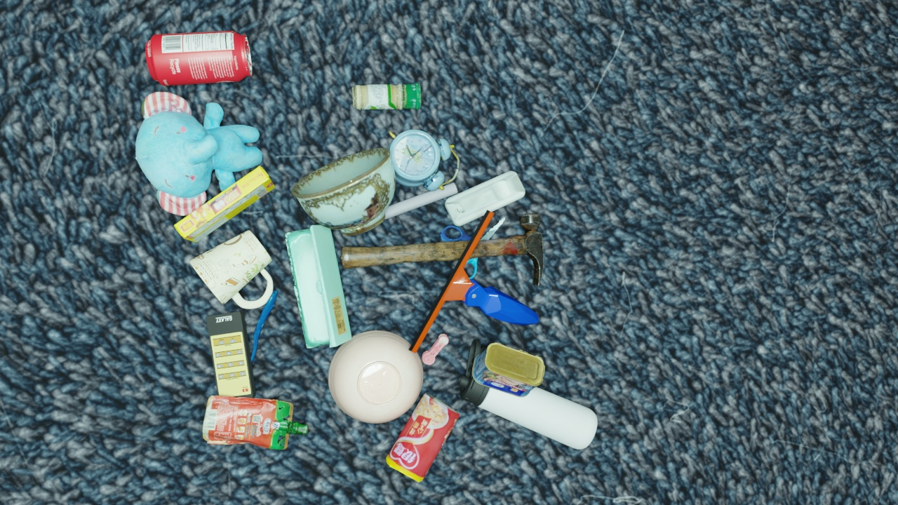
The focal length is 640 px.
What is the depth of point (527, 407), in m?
1.008
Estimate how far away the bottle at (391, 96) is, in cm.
103.8
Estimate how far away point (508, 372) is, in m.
0.961
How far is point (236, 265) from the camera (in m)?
0.944
